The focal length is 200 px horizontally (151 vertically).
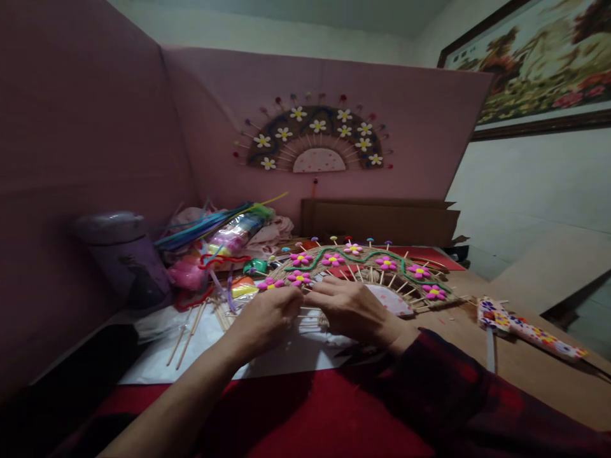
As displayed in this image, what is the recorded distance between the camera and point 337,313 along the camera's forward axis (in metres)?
0.231

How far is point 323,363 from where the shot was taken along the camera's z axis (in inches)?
10.38

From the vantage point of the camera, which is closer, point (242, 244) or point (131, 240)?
point (131, 240)

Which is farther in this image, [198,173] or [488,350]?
[198,173]

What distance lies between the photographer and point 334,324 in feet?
0.792

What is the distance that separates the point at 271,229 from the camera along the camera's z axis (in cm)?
54.6

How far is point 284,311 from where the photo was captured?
0.245 metres

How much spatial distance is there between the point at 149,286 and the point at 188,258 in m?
0.086

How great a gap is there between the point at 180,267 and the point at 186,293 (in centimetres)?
7.1

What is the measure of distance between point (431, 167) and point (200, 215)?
0.666m

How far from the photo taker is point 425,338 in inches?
8.55

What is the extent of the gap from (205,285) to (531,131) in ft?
5.970

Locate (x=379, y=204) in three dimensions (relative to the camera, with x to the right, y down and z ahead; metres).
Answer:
(0.241, -0.107, 0.629)

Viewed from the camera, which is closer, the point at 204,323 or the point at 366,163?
the point at 204,323

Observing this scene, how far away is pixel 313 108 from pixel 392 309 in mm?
601

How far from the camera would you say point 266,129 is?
0.502 metres

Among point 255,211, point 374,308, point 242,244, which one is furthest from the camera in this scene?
point 255,211

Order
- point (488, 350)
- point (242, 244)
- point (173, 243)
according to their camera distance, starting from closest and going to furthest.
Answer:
point (488, 350) < point (173, 243) < point (242, 244)

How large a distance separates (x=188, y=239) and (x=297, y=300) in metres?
0.275

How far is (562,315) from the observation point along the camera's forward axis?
3.199ft

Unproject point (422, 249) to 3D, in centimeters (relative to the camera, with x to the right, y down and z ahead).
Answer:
(38.0, 8.9, 62.2)

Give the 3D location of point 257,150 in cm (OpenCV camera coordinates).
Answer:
(-12.1, -26.9, 52.2)

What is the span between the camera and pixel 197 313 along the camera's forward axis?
355 millimetres
